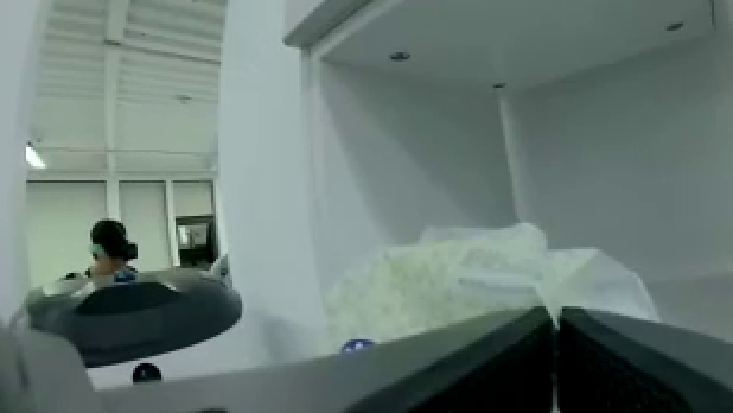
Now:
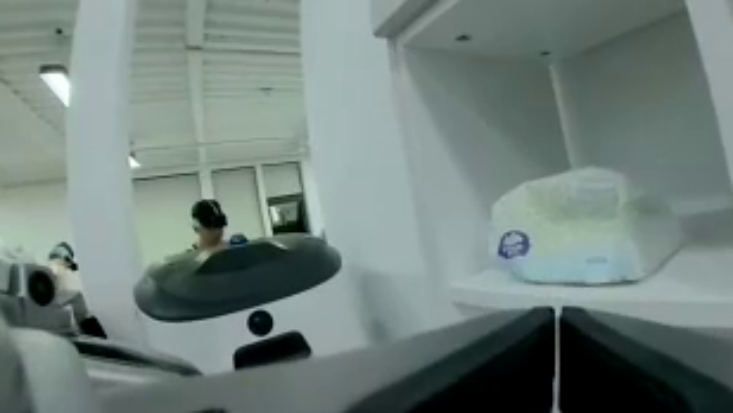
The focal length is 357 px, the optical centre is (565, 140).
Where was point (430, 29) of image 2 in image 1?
[356, 39]
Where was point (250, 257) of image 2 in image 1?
[138, 298]
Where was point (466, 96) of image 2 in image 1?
[396, 131]
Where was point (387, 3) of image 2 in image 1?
[306, 3]
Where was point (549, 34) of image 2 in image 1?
[506, 62]
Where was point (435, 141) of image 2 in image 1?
[351, 189]
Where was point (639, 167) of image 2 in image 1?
[600, 225]
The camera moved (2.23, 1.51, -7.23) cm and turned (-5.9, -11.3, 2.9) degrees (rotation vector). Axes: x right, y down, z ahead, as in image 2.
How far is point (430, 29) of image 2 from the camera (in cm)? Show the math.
Match in image 1: (356, 39)
Lens distortion: too large to triangulate
Depth: about 30.7 cm
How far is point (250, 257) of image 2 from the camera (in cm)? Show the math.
Match in image 1: (138, 298)
Lens distortion: too large to triangulate
Depth: about 58.6 cm
